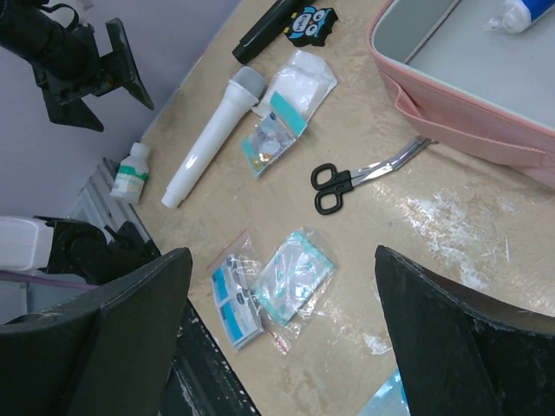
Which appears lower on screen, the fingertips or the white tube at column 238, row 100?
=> The fingertips
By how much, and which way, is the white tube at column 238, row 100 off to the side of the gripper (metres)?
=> Left: 0.063 m
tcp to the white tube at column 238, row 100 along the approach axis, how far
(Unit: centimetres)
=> 34.0 cm
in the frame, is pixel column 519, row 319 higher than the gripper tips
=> No
